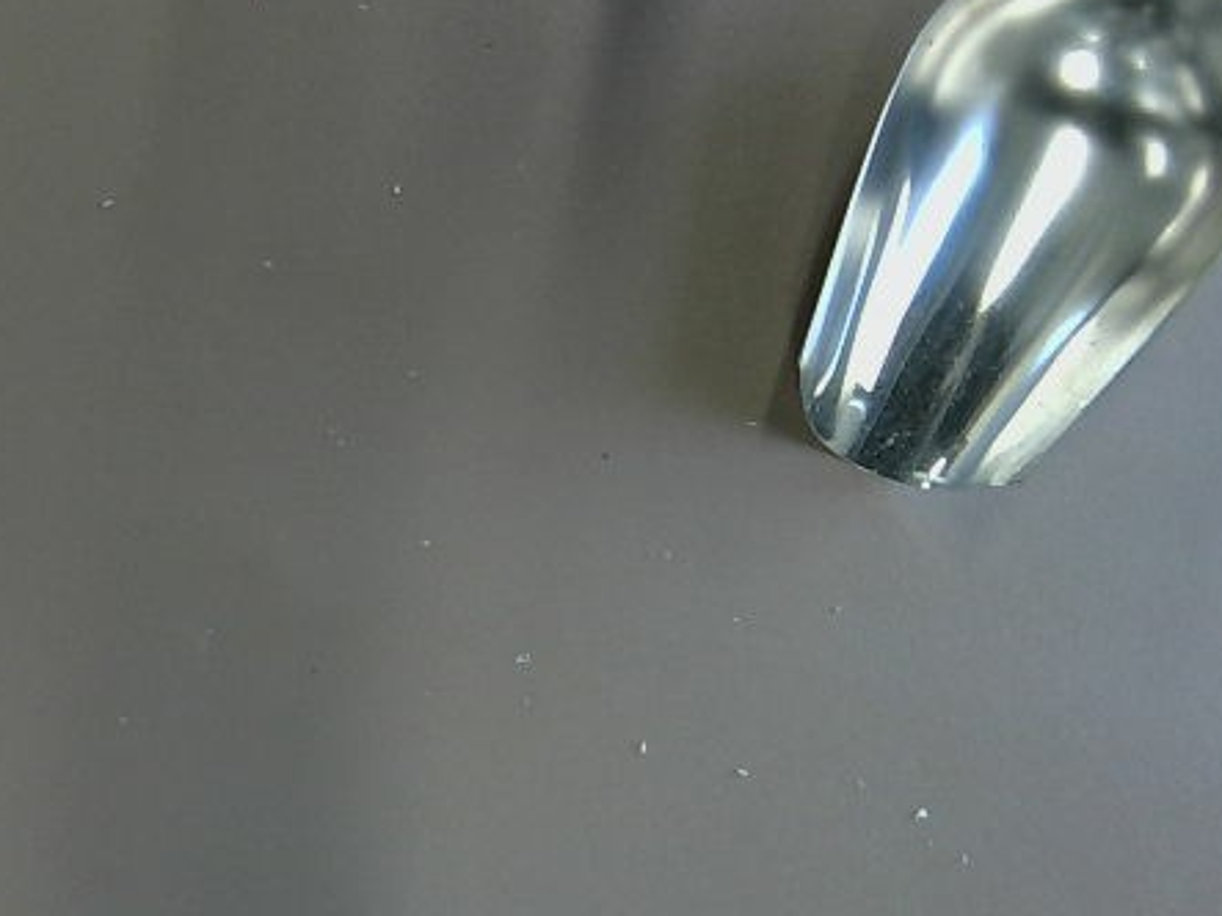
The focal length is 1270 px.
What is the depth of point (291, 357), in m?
0.37
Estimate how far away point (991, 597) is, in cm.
36.8
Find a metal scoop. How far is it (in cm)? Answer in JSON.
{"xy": [1046, 208], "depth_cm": 34.6}
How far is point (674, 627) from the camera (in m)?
0.37
